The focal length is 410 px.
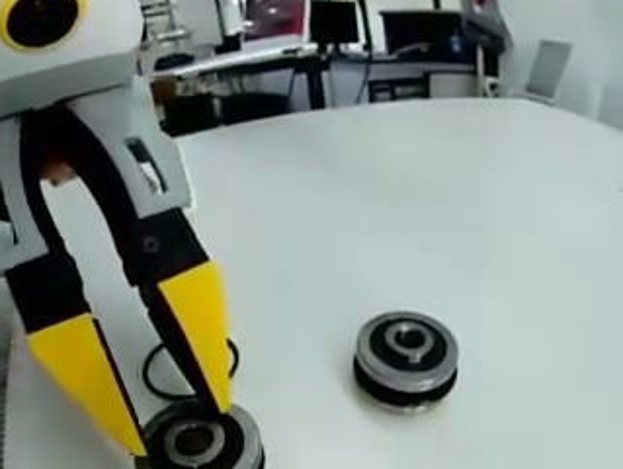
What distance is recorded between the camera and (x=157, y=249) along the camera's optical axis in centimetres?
12.5

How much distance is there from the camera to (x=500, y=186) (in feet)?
1.21

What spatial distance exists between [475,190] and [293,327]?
9.62 inches

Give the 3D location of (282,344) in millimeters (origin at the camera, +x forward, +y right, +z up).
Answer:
(182, -13, -50)

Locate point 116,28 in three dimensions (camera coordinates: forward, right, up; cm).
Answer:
(11.6, -6.0, 7.3)

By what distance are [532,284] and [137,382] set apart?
223 millimetres

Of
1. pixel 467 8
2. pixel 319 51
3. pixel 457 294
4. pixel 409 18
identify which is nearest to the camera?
pixel 457 294

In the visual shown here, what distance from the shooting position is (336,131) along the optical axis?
0.56 metres

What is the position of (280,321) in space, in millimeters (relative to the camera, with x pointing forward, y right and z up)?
(197, -15, -42)

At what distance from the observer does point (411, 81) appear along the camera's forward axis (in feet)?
6.88

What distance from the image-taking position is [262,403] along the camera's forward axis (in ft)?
0.49

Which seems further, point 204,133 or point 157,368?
point 204,133

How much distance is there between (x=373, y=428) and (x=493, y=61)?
2589 millimetres

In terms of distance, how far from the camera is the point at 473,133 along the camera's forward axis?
566mm

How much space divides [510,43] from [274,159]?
229.6 centimetres

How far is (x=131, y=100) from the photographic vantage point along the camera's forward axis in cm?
14.3

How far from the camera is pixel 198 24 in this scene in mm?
4631

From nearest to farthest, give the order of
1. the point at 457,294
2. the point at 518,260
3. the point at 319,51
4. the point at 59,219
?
the point at 457,294 → the point at 518,260 → the point at 59,219 → the point at 319,51

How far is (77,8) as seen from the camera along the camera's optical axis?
100mm

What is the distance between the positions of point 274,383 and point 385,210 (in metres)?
0.19

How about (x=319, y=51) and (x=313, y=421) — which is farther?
(x=319, y=51)

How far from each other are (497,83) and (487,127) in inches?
76.67

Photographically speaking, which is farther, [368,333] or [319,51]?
[319,51]
